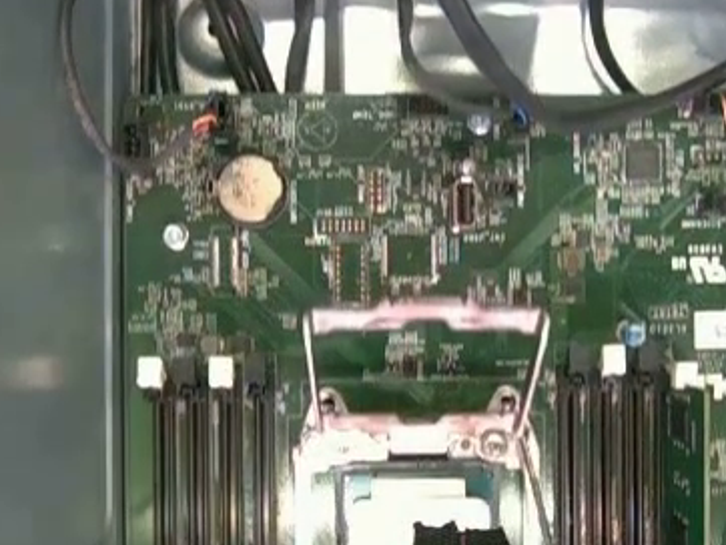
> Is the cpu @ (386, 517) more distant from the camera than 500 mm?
No.
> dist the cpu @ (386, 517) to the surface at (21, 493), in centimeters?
Approximately 10.4 cm.
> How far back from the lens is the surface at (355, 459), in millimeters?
Approximately 246 mm.
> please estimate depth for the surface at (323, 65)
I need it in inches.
Approximately 10.5 in.
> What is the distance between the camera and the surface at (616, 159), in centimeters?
Approximately 24.8 cm.
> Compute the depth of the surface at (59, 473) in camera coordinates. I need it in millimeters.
Approximately 213 mm.
